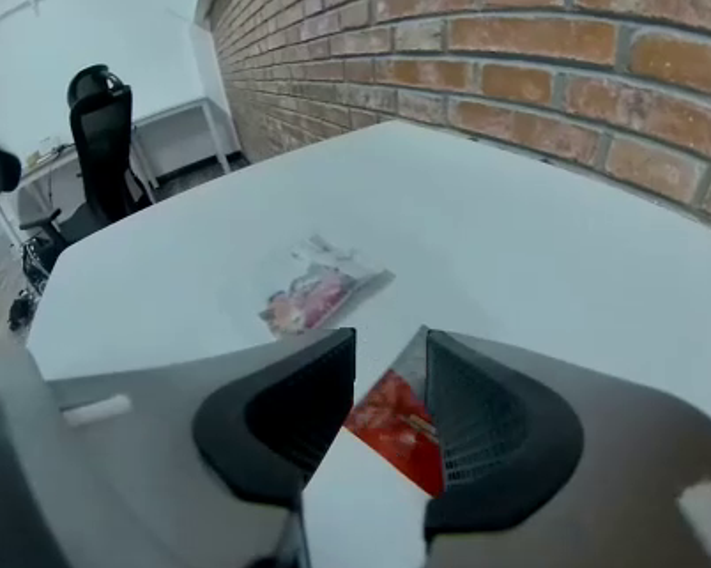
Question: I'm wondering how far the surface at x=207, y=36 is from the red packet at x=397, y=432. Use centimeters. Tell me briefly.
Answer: The estimated distance from the surface at x=207, y=36 to the red packet at x=397, y=432 is 288.8 cm.

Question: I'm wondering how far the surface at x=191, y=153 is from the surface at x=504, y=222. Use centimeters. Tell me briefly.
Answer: The estimated distance from the surface at x=191, y=153 to the surface at x=504, y=222 is 288.8 cm.

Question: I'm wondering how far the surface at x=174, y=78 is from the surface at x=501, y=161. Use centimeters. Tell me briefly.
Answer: The estimated distance from the surface at x=174, y=78 to the surface at x=501, y=161 is 279.4 cm.

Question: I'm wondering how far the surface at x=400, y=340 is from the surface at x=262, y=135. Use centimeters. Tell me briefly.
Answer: The estimated distance from the surface at x=400, y=340 to the surface at x=262, y=135 is 157.6 cm.

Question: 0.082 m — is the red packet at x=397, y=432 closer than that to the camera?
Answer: no

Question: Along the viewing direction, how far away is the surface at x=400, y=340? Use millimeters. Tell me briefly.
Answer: The surface at x=400, y=340 has a depth from the camera of 148 mm.

